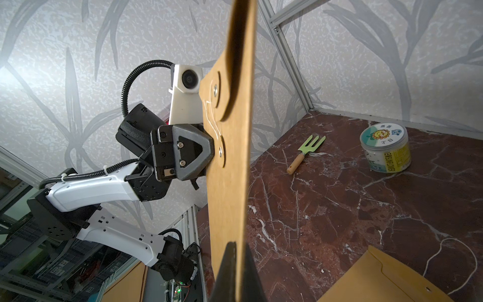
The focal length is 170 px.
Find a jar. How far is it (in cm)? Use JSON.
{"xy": [384, 147], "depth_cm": 37.4}
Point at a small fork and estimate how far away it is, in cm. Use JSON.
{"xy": [307, 148], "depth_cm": 62.6}
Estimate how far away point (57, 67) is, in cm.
54.4
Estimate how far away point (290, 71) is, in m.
0.75
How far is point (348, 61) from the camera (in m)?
0.54
